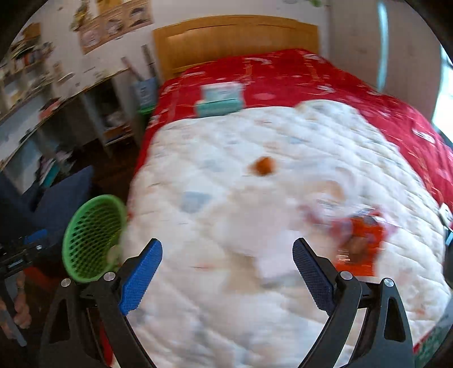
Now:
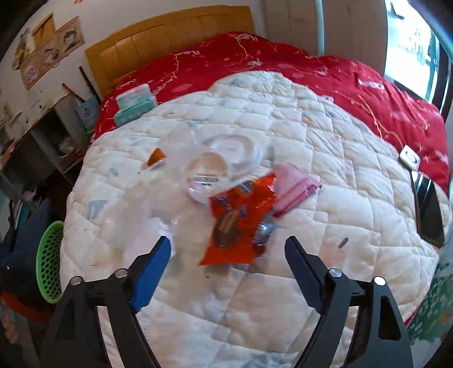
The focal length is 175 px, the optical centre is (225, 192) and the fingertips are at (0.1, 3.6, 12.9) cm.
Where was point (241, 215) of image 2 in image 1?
[368, 242]
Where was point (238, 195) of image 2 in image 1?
[362, 225]
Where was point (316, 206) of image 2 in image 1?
[395, 242]
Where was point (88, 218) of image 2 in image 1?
[183, 210]
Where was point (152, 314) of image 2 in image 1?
[277, 321]
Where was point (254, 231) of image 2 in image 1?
[372, 255]
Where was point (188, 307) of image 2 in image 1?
[312, 315]
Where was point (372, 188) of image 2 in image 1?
[422, 235]
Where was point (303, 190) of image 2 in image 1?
[391, 229]
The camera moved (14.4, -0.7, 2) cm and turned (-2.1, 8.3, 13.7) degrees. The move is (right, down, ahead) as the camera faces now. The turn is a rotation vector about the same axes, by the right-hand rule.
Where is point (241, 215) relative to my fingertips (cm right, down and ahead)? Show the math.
Match in image 1: (368, 242)
Lens distortion: too large to triangulate
Estimated depth ≈ 15.7 cm
Right of the camera = (x − centre x) × depth ÷ focal length = (241 − 225) × 15.7 ÷ 175 = 1.4 cm
Down from the camera = (y − centre y) × depth ÷ focal length = (215 − 192) × 15.7 ÷ 175 = 2.1 cm
From the fingertips = (right, down, depth) − fingertips = (1.4, 2.1, 15.7) − (0.1, 3.6, 12.9) = (1.3, -1.5, 2.8) cm
Between the fingers? no
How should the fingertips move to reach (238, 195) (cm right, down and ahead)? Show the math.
Match in image 1: (362, 225)
Lens distortion: too large to triangulate
Estimated depth ≈ 17.6 cm
Right of the camera = (x − centre x) × depth ÷ focal length = (238 − 225) × 17.6 ÷ 175 = 1.3 cm
Down from the camera = (y − centre y) × depth ÷ focal length = (195 − 192) × 17.6 ÷ 175 = 0.3 cm
From the fingertips = (right, down, depth) − fingertips = (1.3, 0.3, 17.6) − (0.1, 3.6, 12.9) = (1.2, -3.3, 4.7) cm
Between the fingers? no
